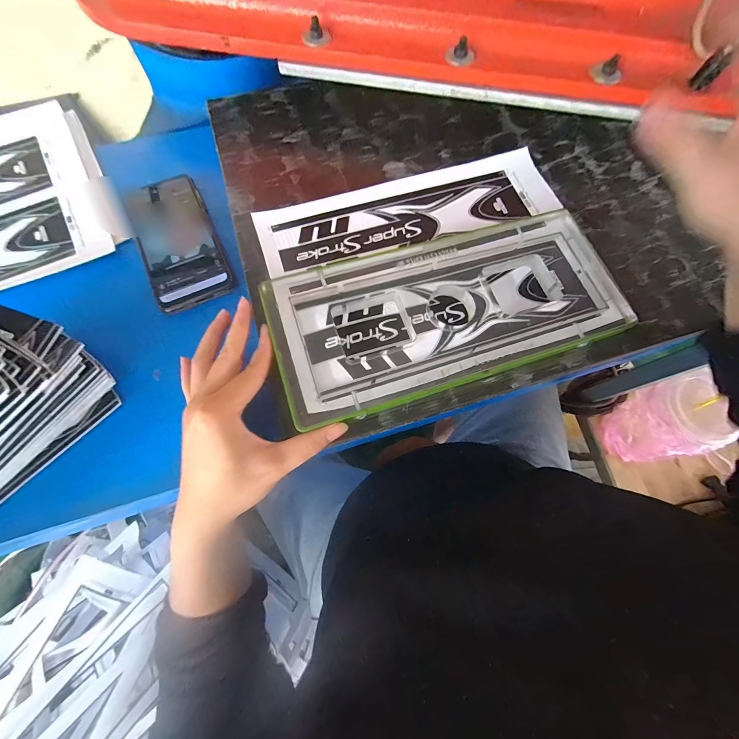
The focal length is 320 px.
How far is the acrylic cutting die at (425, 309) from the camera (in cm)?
29.3
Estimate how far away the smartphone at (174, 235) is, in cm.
33.9
